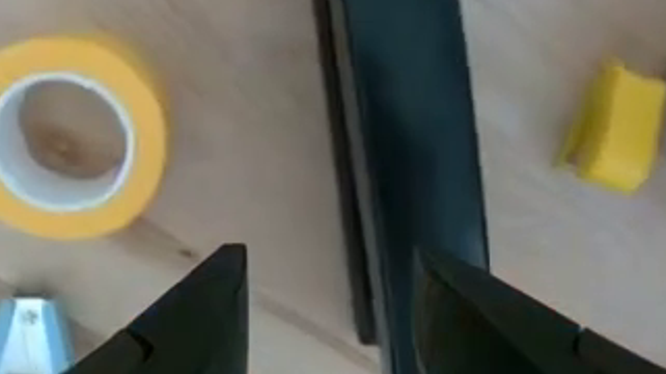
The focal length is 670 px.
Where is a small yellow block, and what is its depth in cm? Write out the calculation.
Position in the image: (611, 150)
Edge pixels: (596, 182), (645, 76)
Size in pixels = √((645 - 596)² + (182 - 76)²) = 117 px
Actual size ≈ 3.6 cm
Depth = focal length × actual size / size in pixels = 670 × 3.6 / 117 = 20.6 cm
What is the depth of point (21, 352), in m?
0.230
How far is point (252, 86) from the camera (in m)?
0.221
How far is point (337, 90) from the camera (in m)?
0.207
